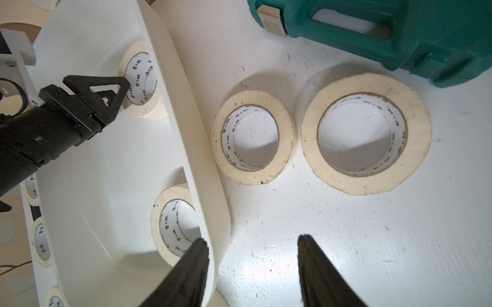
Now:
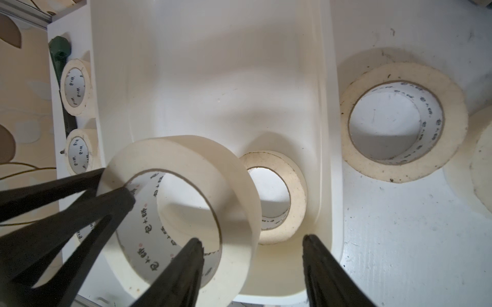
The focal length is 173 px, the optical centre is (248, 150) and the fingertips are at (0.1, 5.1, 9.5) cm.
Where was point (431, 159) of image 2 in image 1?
[279, 157]
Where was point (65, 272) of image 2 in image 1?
out of view
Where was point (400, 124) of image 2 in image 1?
[269, 133]
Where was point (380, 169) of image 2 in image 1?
[252, 176]
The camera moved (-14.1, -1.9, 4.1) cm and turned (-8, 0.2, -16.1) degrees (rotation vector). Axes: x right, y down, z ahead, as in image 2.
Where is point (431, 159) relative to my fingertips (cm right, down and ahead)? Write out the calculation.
In image 1: (279, 157)
Lens distortion: small
Corrected for the turn = (279, 157) rotated by (8, -0.2, 16.1) degrees = (279, 141)
Parallax in x = 279 - 431 = -152 px
Pixels from centre = 279 - 248 = 31 px
Depth = (focal length * move right - pixels from centre * move ahead) / parallax = (173 * (-14.1) - 31 * 4.1) / (-152) = (-2439.3 - 127.1) / (-152) = -2566.4 / (-152) = 16.9 cm
Right of the camera = (x - centre x) * depth / focal length = (431 - 248) * 16.9 / 173 = 17.9 cm
Down from the camera = (y - centre y) * depth / focal length = (159 - 150) * 16.9 / 173 = 0.9 cm
Offset = (right, down, depth) - fingertips = (17.9, 0.9, 16.9) - (0.1, 5.1, 9.5) = (17.8, -4.2, 7.4) cm
Would closing now pinch that exact spot? no
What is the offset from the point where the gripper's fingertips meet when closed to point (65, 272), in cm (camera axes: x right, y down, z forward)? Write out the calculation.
In image 1: out of view, so can't triangulate
Depth by eye ≈ 9.9 cm
Right of the camera ≈ -10.5 cm
Down from the camera ≈ 6.5 cm
Offset = (right, down, depth) - fingertips = (-10.5, 6.5, 9.9) - (0.1, 5.1, 9.5) = (-10.6, 1.4, 0.4) cm
Would closing now pinch that exact spot? no
